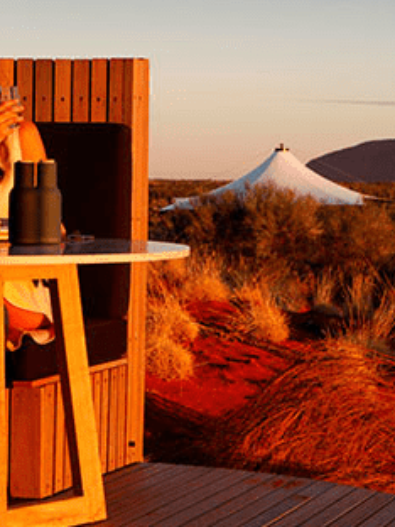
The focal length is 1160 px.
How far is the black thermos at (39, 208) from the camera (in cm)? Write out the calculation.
Edges: (34, 161), (36, 245)
Physical span parallel to the image plane ~ 25.0 cm
Span in the image = sqrt((36 - 34)**2 + (245 - 161)**2) = 84 px
Depth = focal length * physical span / span in the image = 1160 * 25.0 / 84 = 345.2 cm
